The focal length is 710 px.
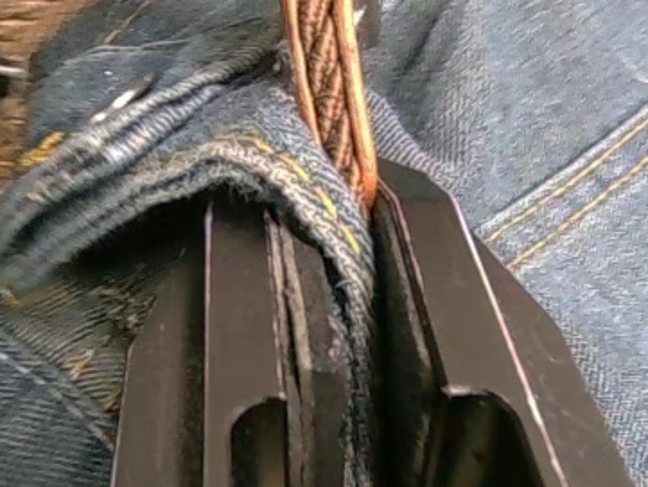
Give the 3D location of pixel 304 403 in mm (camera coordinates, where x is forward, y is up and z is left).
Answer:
(63, -14, 2)

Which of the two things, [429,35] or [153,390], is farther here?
[429,35]

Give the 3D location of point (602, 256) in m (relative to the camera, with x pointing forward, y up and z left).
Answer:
(0.130, -0.002, -0.049)

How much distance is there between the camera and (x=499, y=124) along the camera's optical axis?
0.443 ft

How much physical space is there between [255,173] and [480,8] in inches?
3.94

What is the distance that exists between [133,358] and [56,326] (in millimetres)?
51

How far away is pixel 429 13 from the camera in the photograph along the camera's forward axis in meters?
0.151

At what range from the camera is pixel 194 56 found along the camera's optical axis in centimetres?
11.6

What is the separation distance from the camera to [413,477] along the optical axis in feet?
0.215

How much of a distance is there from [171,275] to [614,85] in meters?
0.115

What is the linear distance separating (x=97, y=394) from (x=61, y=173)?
0.036m

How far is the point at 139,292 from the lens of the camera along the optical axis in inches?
4.08

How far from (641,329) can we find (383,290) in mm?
72

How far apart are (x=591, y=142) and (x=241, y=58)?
71mm

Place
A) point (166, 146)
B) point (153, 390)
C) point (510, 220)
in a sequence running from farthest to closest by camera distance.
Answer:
point (510, 220) → point (166, 146) → point (153, 390)

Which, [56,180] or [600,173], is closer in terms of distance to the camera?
[56,180]

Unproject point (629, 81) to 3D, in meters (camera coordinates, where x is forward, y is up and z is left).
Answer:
(0.150, 0.034, -0.063)

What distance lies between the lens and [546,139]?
0.136m

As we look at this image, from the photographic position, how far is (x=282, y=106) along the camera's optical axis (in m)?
0.078

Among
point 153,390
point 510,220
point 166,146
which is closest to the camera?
point 153,390

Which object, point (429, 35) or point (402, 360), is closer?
point (402, 360)

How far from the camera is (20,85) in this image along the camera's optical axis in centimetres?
10.7

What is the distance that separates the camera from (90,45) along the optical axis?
13.2 cm
